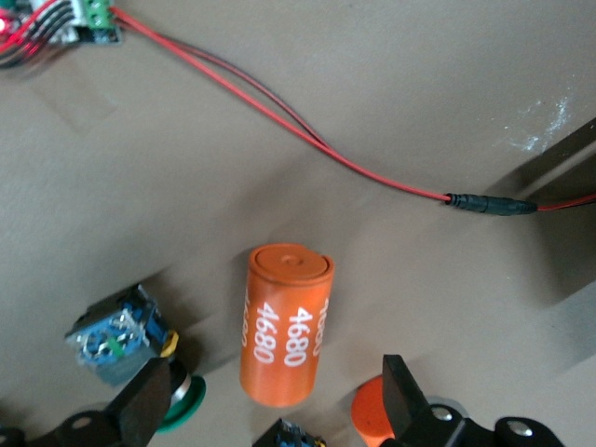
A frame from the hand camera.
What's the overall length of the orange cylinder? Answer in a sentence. It's 88 millimeters long.
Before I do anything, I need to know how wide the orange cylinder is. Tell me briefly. Probably around 41 millimeters.
